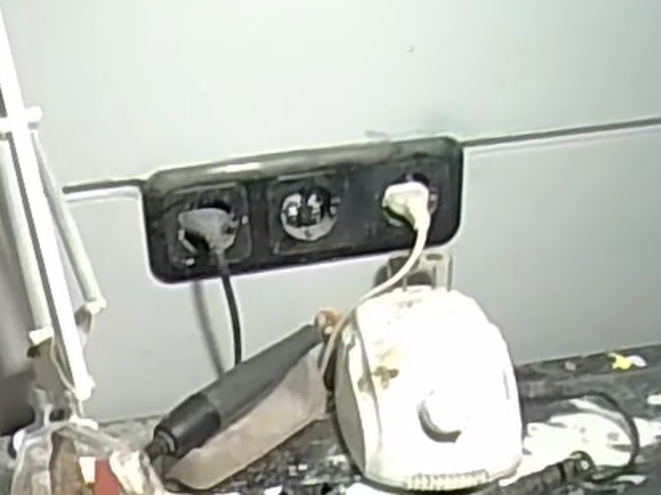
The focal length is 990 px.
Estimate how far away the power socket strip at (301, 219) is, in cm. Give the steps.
Edge pixels: (145, 231), (462, 184)
Physical size ~ 22.2 cm
Apparent size = sqrt((462 - 145)**2 + (231 - 184)**2) = 320 px
Depth = focal length * physical size / apparent size = 990 * 22.2 / 320 = 68.7 cm
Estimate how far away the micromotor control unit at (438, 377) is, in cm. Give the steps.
Edge pixels: (426, 286), (426, 491)
Physical size ~ 13.3 cm
Apparent size = 491 - 286 = 205 px
Depth = focal length * physical size / apparent size = 990 * 13.3 / 205 = 64.2 cm
